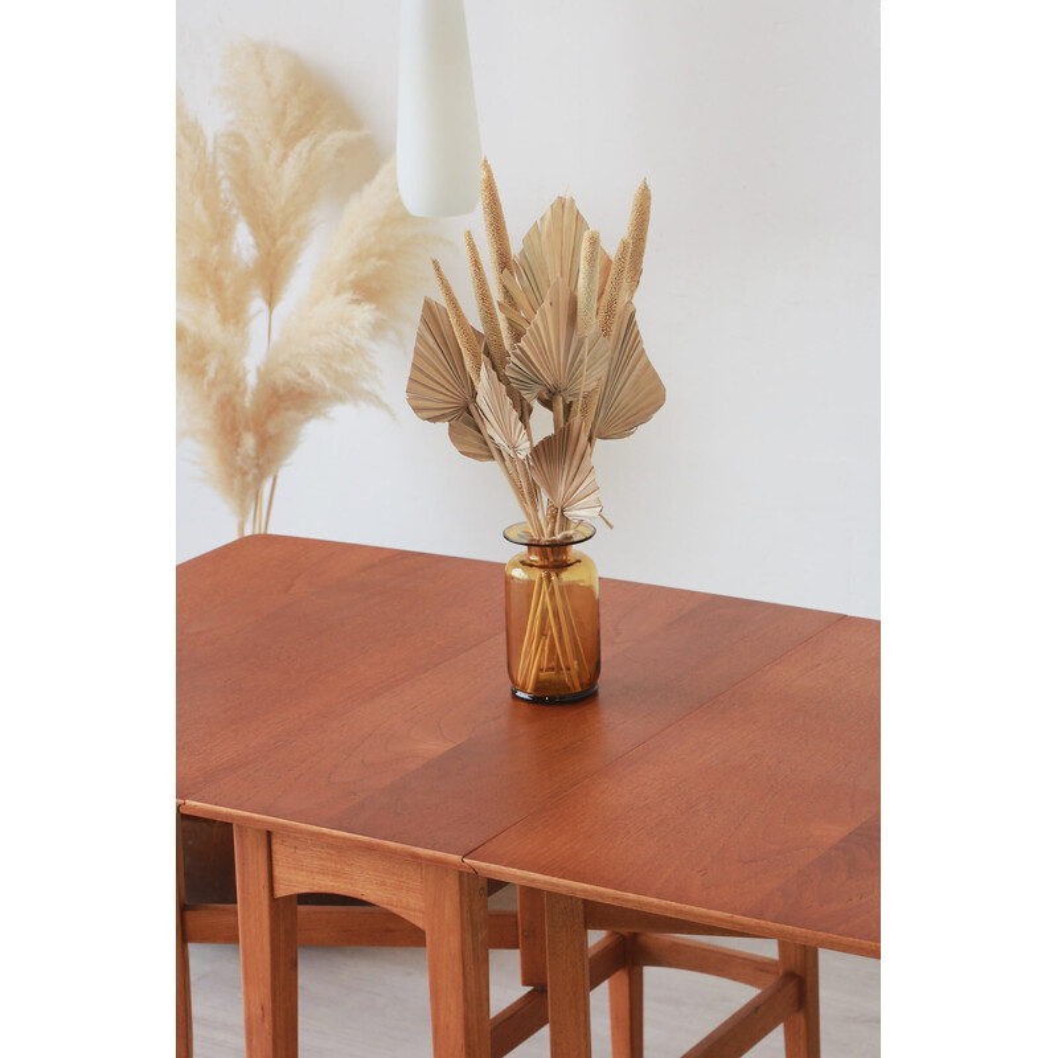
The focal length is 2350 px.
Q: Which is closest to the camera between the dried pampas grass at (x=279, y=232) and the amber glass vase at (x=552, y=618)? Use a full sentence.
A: The nearer to the camera, of the dried pampas grass at (x=279, y=232) and the amber glass vase at (x=552, y=618), is the amber glass vase.
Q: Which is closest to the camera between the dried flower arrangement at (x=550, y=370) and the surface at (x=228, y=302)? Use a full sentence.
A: The nearer to the camera, of the dried flower arrangement at (x=550, y=370) and the surface at (x=228, y=302), is the dried flower arrangement at (x=550, y=370).
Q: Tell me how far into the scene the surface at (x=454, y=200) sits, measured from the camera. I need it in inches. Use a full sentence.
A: The camera sees the surface at (x=454, y=200) at a depth of 145.6 in.
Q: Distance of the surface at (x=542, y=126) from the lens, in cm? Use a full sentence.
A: From where the picture was taken, the surface at (x=542, y=126) is about 398.9 cm away.
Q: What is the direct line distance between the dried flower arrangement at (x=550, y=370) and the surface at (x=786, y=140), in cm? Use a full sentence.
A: The distance separating the dried flower arrangement at (x=550, y=370) and the surface at (x=786, y=140) is roughly 157.6 cm.
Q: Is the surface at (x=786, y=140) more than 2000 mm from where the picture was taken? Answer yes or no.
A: Yes.
